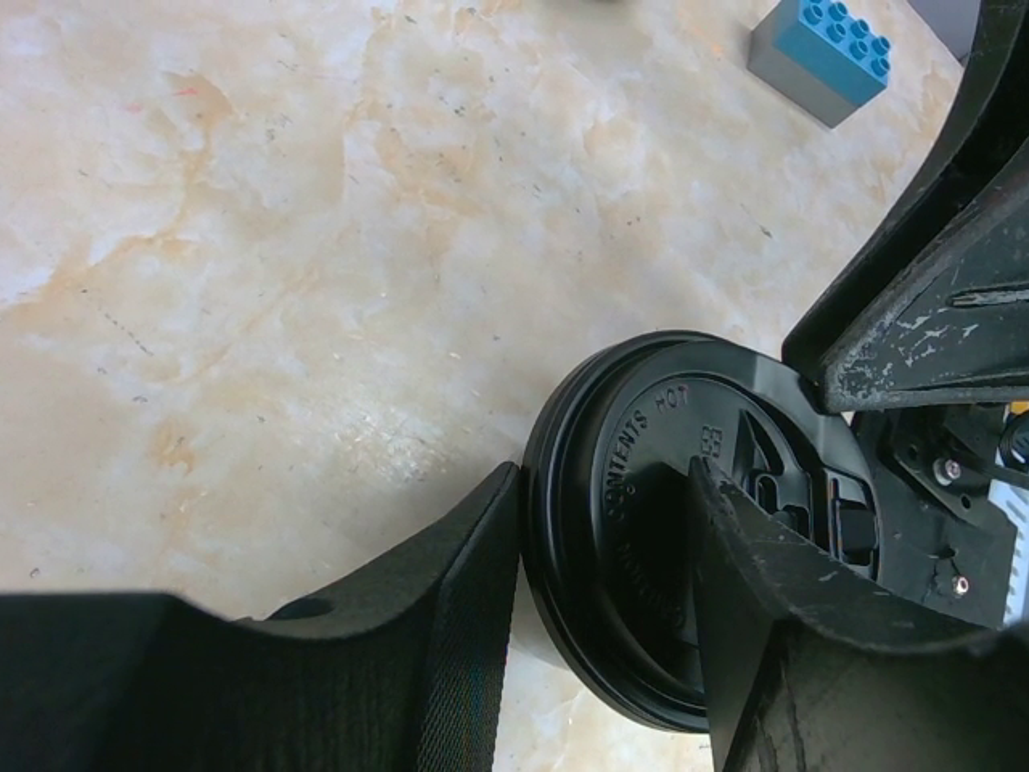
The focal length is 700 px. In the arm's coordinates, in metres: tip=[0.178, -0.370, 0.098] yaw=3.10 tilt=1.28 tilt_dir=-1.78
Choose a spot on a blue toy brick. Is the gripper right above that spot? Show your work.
Blue toy brick: at (825, 39)
Going straight down, the gripper lands at: (602, 476)
Gap right in the image ≈ 0.156 m
Gap up in the image ≈ 0.253 m
Image right, in the arm's axes = (cos(yaw), sin(yaw)) = (cos(3.10), sin(3.10)) = (-0.999, 0.042)
Image up, in the arm's axes = (-sin(yaw), cos(yaw)) = (-0.042, -0.999)
Move = gap right · image right + gap up · image up = 0.156 · (-0.999, 0.042) + 0.253 · (-0.042, -0.999) = (-0.166, -0.246) m
Goal = tip + move = (0.178, -0.370) + (-0.166, -0.246) = (0.012, -0.616) m
Distance to move = √((-0.166)² + (-0.246)²) = 0.297 m
Lined up (within 0.02 m)? 0.297 ≥ 0.02, so no
